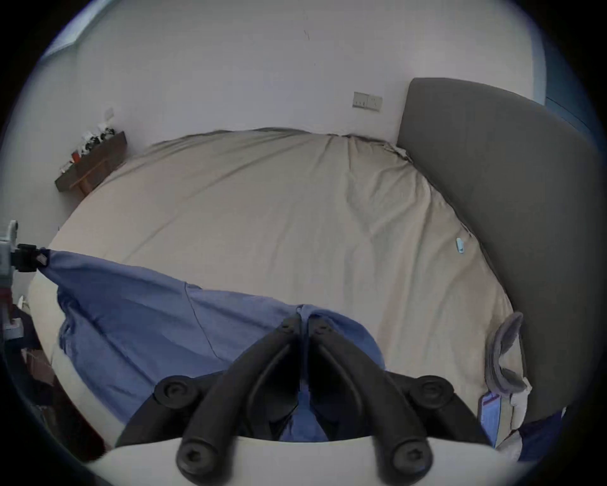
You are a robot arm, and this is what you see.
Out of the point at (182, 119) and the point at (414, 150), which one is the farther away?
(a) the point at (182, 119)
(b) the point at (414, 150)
(a) the point at (182, 119)
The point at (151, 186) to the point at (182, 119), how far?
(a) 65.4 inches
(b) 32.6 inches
(b) 32.6 inches
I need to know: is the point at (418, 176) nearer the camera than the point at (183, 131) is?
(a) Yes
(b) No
(a) Yes
